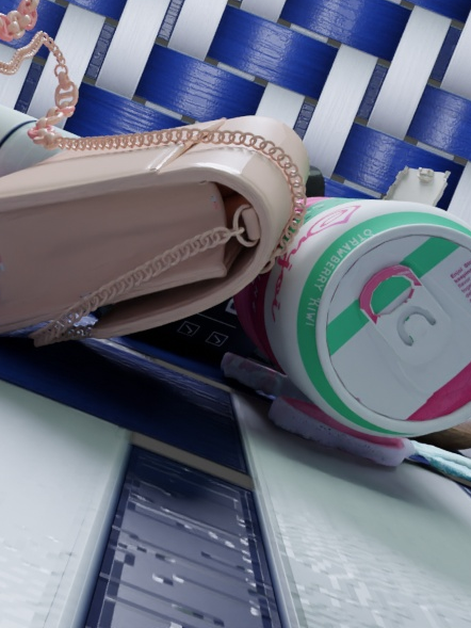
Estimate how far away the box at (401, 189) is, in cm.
67.1
